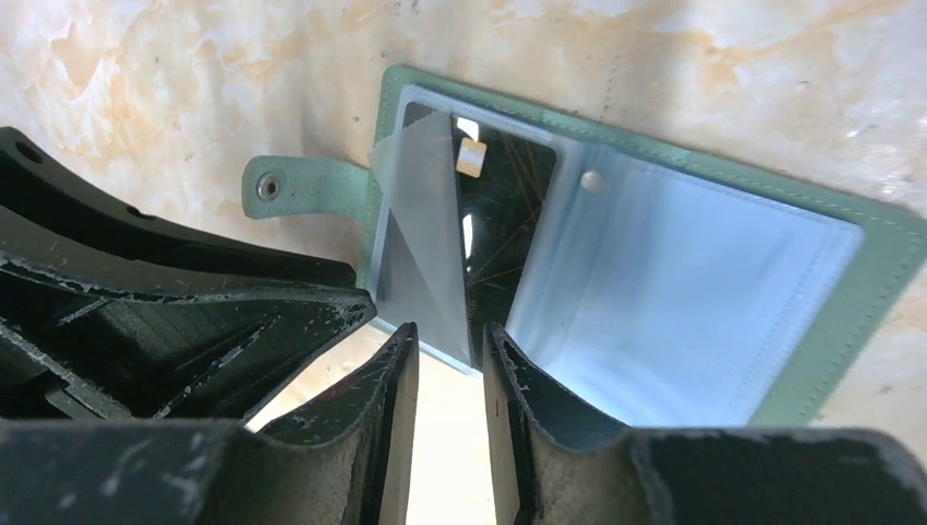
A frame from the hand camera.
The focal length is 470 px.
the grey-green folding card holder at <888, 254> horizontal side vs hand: right
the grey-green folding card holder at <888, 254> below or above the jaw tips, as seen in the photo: above
